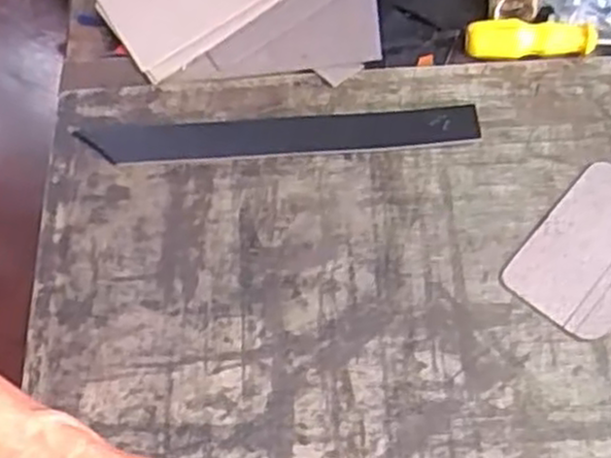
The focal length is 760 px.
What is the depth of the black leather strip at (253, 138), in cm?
56.7
